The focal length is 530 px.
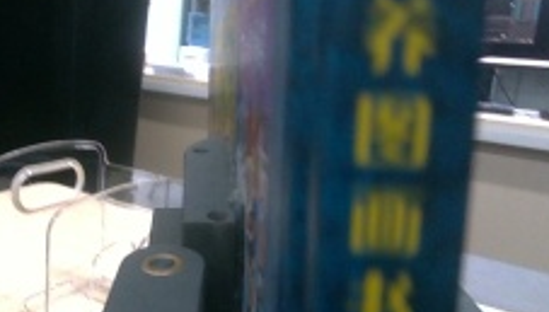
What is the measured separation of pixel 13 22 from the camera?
5.210 feet

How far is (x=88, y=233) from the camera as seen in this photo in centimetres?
39.6

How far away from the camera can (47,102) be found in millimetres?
1747

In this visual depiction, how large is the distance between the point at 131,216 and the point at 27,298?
0.121 meters

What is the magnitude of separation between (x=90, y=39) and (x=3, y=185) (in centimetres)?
145.5

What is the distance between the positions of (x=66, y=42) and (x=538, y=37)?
5.179ft

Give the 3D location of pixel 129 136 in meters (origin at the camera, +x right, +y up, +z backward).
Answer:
(-0.541, 0.072, -1.901)

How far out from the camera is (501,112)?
178.8 cm

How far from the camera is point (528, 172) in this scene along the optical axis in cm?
158.9

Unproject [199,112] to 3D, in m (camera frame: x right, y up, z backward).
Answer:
(-0.295, 0.169, -2.018)

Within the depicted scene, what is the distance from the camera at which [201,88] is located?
1.979 m

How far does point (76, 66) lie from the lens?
1710 millimetres

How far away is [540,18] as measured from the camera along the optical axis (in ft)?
6.126

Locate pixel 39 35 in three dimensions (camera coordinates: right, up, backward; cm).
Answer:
(-79.6, 41.1, -168.2)

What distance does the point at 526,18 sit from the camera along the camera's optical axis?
188.5 centimetres
